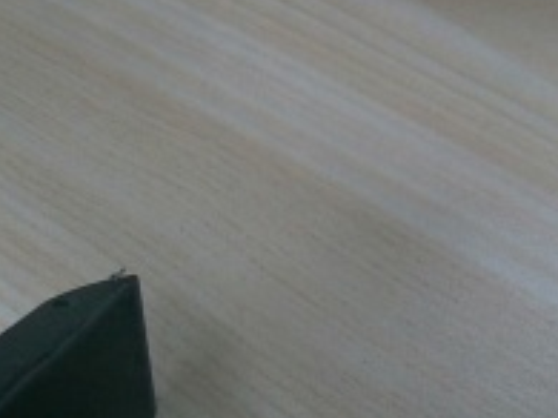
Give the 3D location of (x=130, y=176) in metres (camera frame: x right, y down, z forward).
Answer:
(-0.027, -0.006, 0.125)

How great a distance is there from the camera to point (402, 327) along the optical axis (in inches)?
3.94

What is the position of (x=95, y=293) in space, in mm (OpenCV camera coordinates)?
(-21, 10, 77)

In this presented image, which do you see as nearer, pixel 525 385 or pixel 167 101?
pixel 525 385

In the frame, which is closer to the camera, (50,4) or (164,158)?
(164,158)

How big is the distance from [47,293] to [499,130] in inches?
3.42

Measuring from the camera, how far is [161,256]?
0.115m

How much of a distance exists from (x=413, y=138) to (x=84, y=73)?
0.070 m

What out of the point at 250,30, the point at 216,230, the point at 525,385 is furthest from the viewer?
the point at 250,30

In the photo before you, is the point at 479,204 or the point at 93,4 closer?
the point at 479,204

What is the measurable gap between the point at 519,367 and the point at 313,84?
0.229 ft

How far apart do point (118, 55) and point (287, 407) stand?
0.277 feet

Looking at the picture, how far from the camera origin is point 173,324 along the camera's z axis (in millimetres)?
107

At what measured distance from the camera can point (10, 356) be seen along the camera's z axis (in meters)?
0.065

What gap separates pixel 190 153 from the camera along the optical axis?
125mm

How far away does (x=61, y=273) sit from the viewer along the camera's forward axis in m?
0.116

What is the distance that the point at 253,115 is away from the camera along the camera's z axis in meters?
0.128

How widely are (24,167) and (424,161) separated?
0.250ft

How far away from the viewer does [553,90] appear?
12.0 cm

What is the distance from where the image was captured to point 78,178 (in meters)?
0.126

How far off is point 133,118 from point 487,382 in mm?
85

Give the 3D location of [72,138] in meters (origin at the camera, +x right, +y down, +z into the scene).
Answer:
(-0.039, -0.013, 0.131)

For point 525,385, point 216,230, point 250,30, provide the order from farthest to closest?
point 250,30 > point 216,230 > point 525,385
